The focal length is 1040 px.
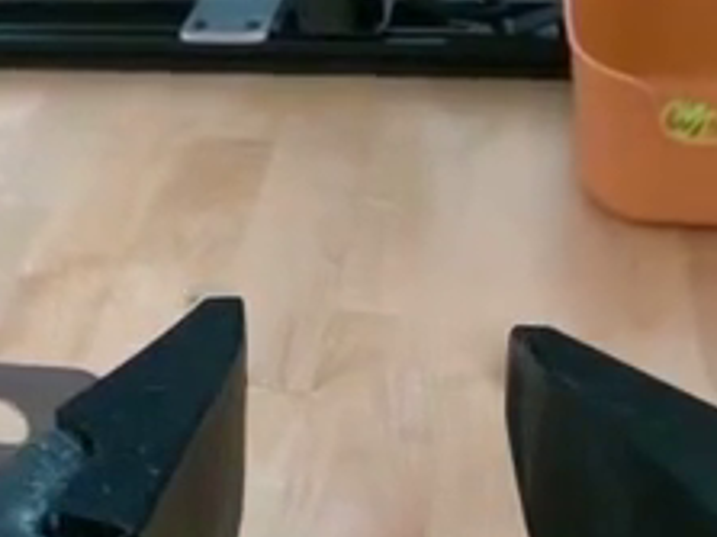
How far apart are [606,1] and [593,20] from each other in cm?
1.1

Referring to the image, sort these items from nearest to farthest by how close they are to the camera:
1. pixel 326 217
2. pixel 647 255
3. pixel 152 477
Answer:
1. pixel 152 477
2. pixel 647 255
3. pixel 326 217

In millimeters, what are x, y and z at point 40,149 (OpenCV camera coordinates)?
(-167, -63, 534)

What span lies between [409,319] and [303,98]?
187 mm

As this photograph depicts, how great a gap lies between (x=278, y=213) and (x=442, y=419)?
14.4cm

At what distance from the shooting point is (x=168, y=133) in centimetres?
54.0

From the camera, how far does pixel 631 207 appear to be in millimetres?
454

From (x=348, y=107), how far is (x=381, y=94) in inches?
0.86

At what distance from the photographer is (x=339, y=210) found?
0.482 meters

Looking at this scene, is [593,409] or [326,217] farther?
[326,217]

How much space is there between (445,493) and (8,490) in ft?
0.977

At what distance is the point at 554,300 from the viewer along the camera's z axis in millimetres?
428

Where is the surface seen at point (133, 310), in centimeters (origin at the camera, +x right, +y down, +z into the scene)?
(-9.4, 1.7, 43.2)

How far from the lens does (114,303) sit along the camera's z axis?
43.7 cm

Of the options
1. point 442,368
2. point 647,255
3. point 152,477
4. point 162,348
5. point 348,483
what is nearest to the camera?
point 152,477

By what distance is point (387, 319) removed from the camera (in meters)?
0.423

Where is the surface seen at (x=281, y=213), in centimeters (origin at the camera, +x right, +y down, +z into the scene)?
(-3.6, -2.6, 48.1)

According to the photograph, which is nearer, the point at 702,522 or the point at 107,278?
the point at 702,522

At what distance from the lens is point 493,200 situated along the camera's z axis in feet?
1.578

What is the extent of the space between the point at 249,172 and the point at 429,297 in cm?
12.7

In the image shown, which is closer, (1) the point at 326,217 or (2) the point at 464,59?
(1) the point at 326,217

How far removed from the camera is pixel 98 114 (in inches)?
22.10

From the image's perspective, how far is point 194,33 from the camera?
1.906 ft
